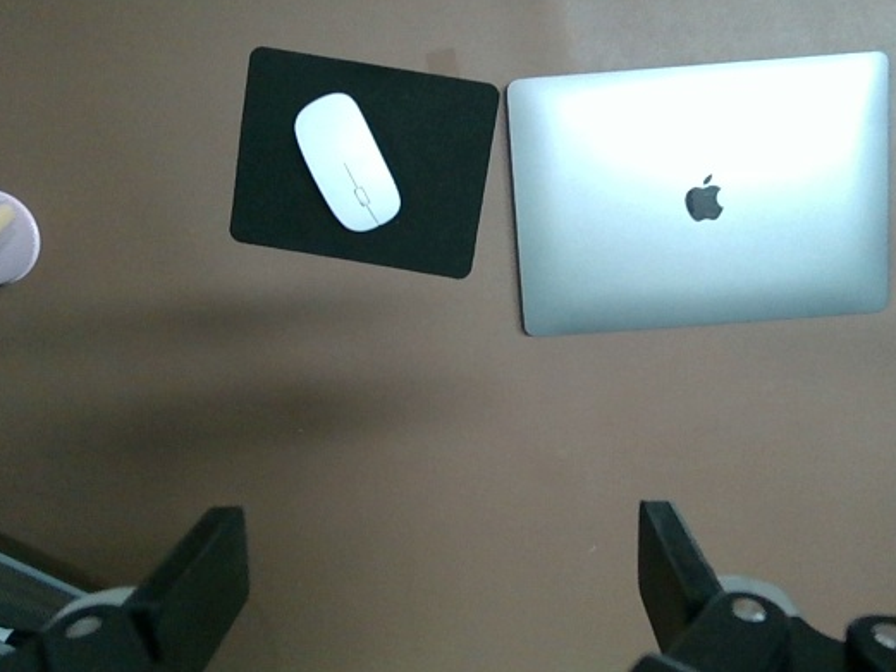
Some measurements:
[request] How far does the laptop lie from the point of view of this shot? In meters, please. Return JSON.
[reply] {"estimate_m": 0.538}
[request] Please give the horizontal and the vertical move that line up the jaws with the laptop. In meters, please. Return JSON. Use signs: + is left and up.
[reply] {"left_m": -0.183, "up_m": 0.087}
